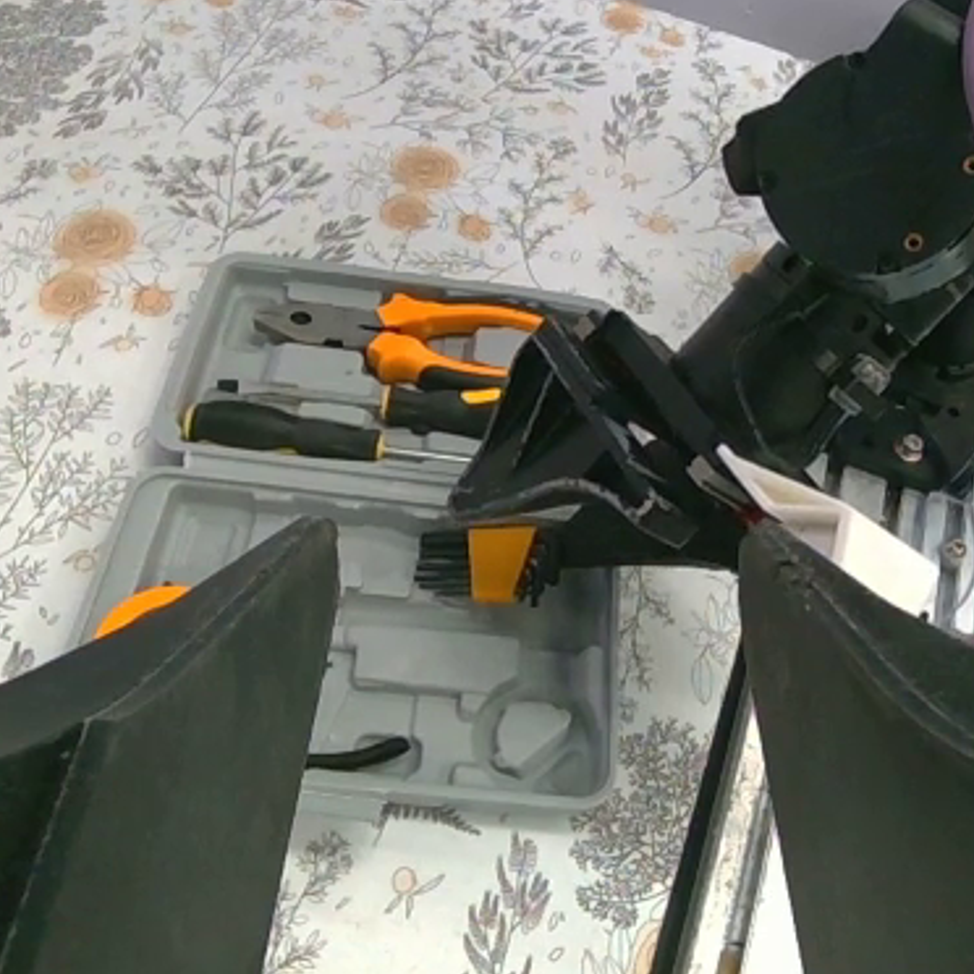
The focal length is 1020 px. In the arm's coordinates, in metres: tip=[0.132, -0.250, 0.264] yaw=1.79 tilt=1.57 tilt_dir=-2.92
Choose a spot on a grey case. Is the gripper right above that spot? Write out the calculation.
Grey case: at (504, 692)
Where the gripper would land: (439, 942)
Gap right in the picture ~ 0.018 m
Gap up in the picture ~ 0.086 m
Picture right, in the arm's axes = (cos(yaw), sin(yaw)) = (cos(1.79), sin(1.79)) = (-0.217, 0.976)
Picture up, in the arm's axes = (-sin(yaw), cos(yaw)) = (-0.976, -0.217)
Move = gap right * picture right + gap up * picture up = 0.018 * (-0.217, 0.976) + 0.086 * (-0.976, -0.217) = (-0.088, -0.001) m
Goal = tip + move = (0.132, -0.250) + (-0.088, -0.001) = (0.044, -0.251) m
Length of the move = sqrt((-0.088)**2 + (-0.001)**2) = 0.088 m
Lined up (within 0.02 m)? 0.088 >= 0.02, so no
